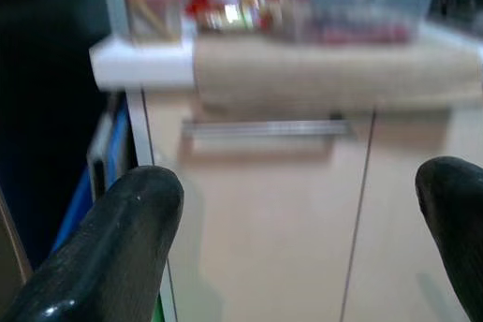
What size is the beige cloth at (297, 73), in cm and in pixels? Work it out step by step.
Physical size ≈ 32.7 cm
Opposite edges: (196, 75), (481, 71)
Size in pixels = √((481 − 196)² + (75 − 71)²) = 285 px
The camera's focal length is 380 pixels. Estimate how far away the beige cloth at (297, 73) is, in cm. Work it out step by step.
Distance from the camera = focal length × physical size / size in pixels = 380 × 32.7 / 285 = 43.6 cm
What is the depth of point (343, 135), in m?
0.493
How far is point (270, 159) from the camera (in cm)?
49.6
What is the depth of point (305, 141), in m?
0.490
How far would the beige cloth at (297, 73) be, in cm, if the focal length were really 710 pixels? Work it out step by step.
Distance from the camera = focal length × physical size / size in pixels = 710 × 32.7 / 285 = 81.5 cm
